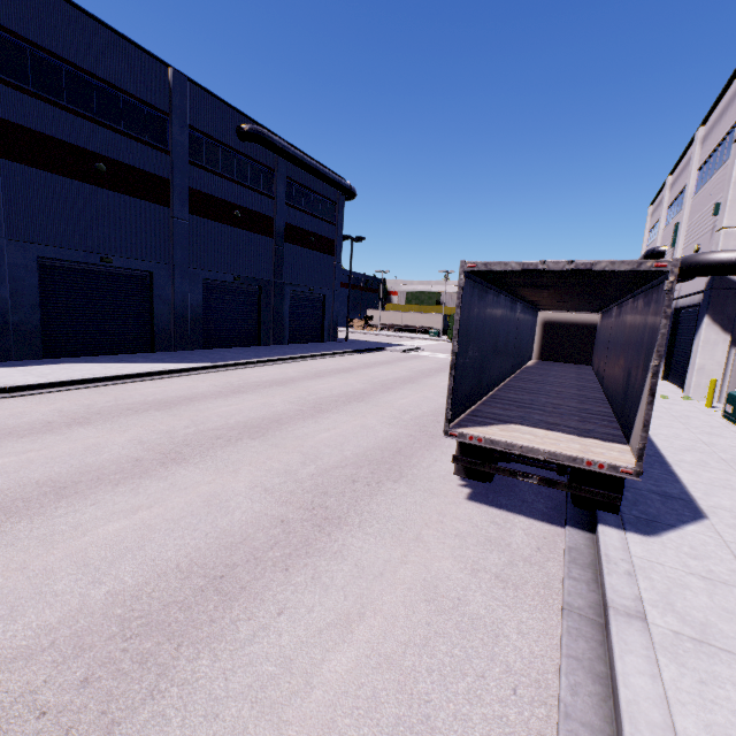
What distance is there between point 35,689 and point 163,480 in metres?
3.75

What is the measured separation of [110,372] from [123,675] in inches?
548

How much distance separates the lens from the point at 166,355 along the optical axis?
19.4m

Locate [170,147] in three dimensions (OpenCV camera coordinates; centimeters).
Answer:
(-1058, -1182, 1975)

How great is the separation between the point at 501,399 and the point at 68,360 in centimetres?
1797

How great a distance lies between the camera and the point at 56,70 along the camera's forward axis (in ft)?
50.8

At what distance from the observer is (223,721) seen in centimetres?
281

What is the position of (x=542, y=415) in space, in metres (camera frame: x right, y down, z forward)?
(3.54, 0.97, 7.47)

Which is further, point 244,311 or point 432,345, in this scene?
point 432,345

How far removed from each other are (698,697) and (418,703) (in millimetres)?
2258

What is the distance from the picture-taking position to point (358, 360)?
24.8 metres

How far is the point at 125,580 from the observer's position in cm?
416

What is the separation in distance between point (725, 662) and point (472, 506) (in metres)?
3.34

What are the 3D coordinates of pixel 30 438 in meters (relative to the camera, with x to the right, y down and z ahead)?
(-7.32, 1.53, 7.98)

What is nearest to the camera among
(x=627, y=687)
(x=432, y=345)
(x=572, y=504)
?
(x=627, y=687)

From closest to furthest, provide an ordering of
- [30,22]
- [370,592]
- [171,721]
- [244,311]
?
[171,721]
[370,592]
[30,22]
[244,311]

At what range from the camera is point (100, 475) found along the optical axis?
21.5 feet

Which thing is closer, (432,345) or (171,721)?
(171,721)

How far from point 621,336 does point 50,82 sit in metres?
23.2

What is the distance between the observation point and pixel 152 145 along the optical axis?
19.0 m

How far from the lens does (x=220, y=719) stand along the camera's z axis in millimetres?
2826

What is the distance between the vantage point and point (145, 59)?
1823cm

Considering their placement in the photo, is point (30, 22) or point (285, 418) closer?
point (285, 418)
